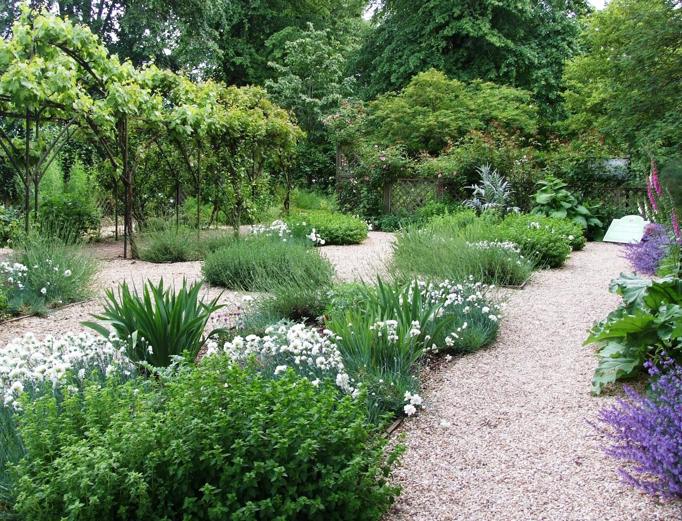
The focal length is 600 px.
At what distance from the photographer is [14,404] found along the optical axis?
7.73ft

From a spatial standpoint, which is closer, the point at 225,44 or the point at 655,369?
the point at 655,369

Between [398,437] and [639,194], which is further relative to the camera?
[639,194]

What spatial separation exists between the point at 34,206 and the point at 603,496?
351 inches

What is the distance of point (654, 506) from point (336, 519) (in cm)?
124

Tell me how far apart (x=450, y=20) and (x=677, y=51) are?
7853 millimetres

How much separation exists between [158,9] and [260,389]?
16.7 m

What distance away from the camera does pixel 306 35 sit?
18881mm

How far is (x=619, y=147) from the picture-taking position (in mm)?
12493

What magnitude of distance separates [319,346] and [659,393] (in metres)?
1.70

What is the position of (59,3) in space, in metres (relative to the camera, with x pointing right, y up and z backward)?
(-7.87, 7.18, -15.89)

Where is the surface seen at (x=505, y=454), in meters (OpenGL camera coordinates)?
(0.75, -0.89, -2.93)

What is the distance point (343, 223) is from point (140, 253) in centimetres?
361

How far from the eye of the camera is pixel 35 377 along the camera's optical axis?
267 centimetres

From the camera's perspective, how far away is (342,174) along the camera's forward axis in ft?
47.7

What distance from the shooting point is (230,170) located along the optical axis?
965cm

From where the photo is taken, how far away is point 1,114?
672cm

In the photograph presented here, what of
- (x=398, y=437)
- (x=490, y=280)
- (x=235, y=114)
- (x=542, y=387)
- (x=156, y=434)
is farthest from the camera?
(x=235, y=114)

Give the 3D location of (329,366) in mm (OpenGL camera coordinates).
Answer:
(-68, -570, -3310)

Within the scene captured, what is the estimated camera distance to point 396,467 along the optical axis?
265 centimetres

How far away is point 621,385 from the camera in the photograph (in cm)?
371

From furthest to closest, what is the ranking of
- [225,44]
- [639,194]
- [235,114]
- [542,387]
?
[225,44] > [639,194] > [235,114] > [542,387]

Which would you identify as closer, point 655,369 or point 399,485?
point 399,485
